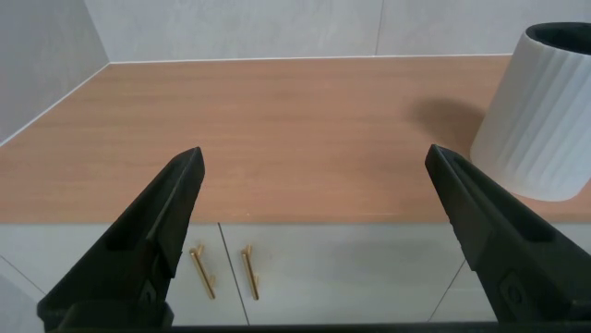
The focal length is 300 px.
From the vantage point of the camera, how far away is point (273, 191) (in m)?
0.447

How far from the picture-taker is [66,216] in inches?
16.88

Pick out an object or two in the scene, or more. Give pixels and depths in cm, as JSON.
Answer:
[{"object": "white ribbed knife holder", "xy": [543, 111], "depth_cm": 36.1}]

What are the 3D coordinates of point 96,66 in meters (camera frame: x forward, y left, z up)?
(0.812, 0.544, 0.286)

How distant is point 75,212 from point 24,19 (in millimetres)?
484

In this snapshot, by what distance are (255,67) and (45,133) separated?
0.500 metres

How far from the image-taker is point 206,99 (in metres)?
0.687

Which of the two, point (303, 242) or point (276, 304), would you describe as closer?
point (303, 242)

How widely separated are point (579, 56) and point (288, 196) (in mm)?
373

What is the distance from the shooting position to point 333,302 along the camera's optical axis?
62.6 centimetres

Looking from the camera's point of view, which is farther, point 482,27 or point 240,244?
point 482,27

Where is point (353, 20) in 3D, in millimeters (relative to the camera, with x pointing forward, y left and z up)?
(803, -156, 402)

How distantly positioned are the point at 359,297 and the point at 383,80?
1.659 ft

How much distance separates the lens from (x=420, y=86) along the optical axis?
71.6 centimetres

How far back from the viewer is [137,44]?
2.794 ft

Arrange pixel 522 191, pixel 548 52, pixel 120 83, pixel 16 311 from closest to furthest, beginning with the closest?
pixel 548 52 < pixel 522 191 < pixel 16 311 < pixel 120 83

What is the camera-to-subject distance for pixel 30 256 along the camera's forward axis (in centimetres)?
51.9

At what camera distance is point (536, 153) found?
1.271 ft
